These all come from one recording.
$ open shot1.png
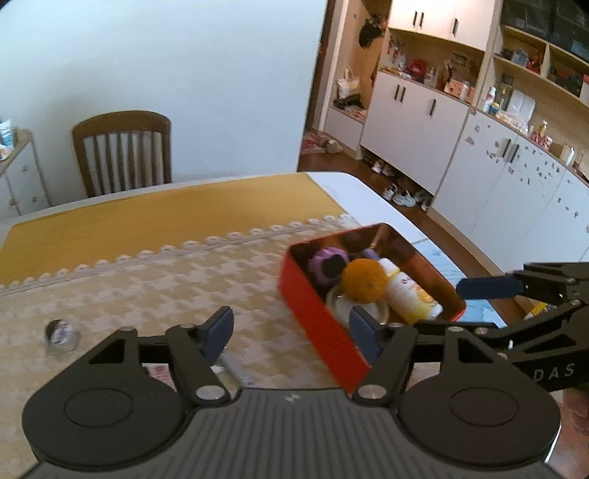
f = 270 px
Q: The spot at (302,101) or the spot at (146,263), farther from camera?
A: the spot at (302,101)
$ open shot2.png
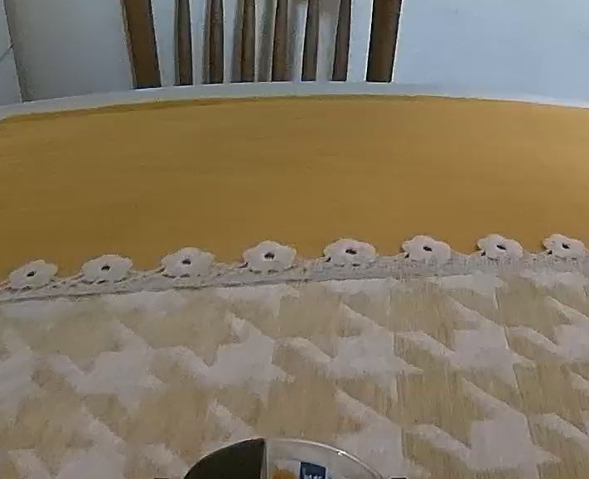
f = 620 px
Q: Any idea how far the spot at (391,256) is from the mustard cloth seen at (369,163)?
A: 81 millimeters
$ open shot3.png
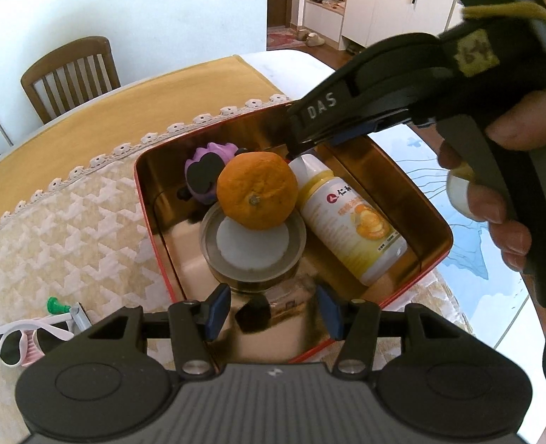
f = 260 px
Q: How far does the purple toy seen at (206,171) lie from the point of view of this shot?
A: 188 millimeters
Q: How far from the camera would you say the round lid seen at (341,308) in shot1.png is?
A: 311 millimeters
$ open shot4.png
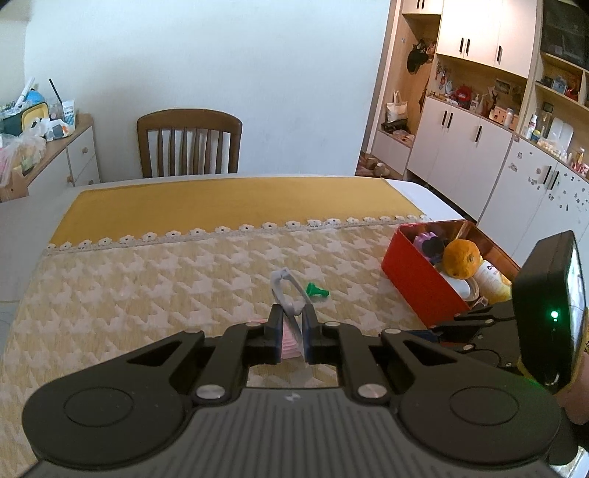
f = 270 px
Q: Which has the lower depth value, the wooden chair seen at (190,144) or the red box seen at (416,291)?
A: the red box
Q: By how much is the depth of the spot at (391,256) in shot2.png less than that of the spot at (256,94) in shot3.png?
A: 68 millimeters
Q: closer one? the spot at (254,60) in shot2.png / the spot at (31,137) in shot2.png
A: the spot at (31,137) in shot2.png
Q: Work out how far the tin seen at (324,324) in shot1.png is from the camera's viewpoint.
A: 270 millimeters
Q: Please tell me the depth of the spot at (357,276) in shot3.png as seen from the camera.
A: 170 millimeters
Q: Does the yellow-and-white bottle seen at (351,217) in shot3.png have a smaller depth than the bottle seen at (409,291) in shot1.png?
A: yep
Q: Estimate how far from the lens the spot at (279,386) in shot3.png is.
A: 51 millimeters
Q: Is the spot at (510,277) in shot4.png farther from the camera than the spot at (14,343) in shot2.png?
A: yep
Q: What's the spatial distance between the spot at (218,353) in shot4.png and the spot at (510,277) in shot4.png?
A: 432 millimeters
